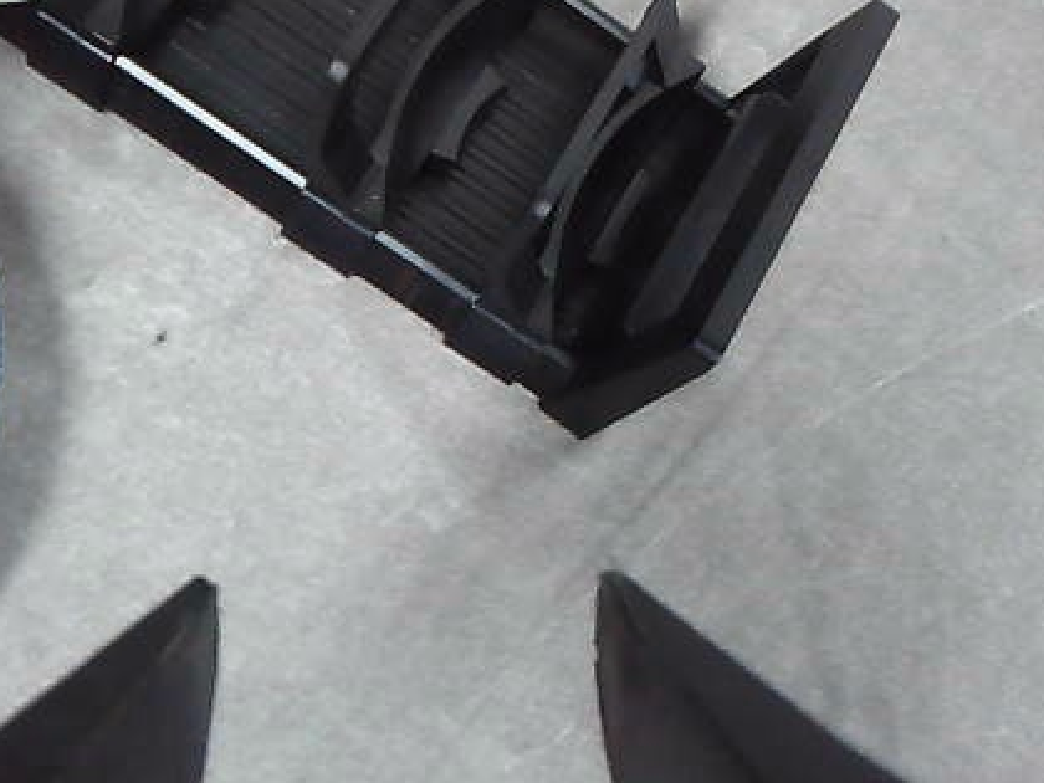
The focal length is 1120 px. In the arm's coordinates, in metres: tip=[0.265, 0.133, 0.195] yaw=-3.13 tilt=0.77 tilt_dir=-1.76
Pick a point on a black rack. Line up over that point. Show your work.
Black rack: pixel (366, 50)
Spot straight below the gripper: (272, 715)
Gap right in the picture ≈ 0.007 m
Gap up in the picture ≈ 0.140 m
Picture right, in the arm's axes = (cos(yaw), sin(yaw)) = (cos(-3.13), sin(-3.13)) = (-1.000, -0.012)
Picture up, in the arm's axes = (-sin(yaw), cos(yaw)) = (0.012, -1.000)
Move = gap right × picture right + gap up × picture up = 0.007 × (-1.000, -0.012) + 0.140 × (0.012, -1.000) = (-0.005, -0.140) m
New position = tip + move = (0.265, 0.133) + (-0.005, -0.140) = (0.260, -0.007) m
Distance to move = √((-0.005)² + (-0.140)²) = 0.140 m
Lined up before moving (within 0.02 m)? 0.140 ≥ 0.02, so no
